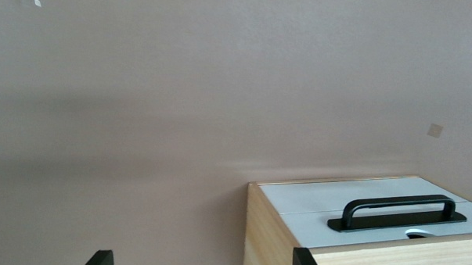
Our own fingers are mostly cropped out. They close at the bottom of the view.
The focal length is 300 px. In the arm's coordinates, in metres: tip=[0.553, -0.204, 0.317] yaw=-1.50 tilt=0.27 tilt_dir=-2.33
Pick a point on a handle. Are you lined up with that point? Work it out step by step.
Handle: at (398, 203)
Where the gripper would land: (178, 123)
Gap right in the image: about 0.266 m
Gap up in the image: about -0.085 m
Image right, in the arm's axes = (cos(yaw), sin(yaw)) = (cos(-1.50), sin(-1.50)) = (0.071, -0.997)
Image up, in the arm's axes = (-sin(yaw), cos(yaw)) = (0.997, 0.071)
Move = gap right * image right + gap up * image up = 0.266 * (0.071, -0.997) + (-0.085) * (0.997, 0.071) = (-0.066, -0.271) m
Target = tip + move = (0.553, -0.204) + (-0.066, -0.271) = (0.487, -0.475) m
Length of the move = sqrt((-0.066)^2 + (-0.271)^2) = 0.279 m
Lined up (within 0.02 m)? 0.279 >= 0.02, so no
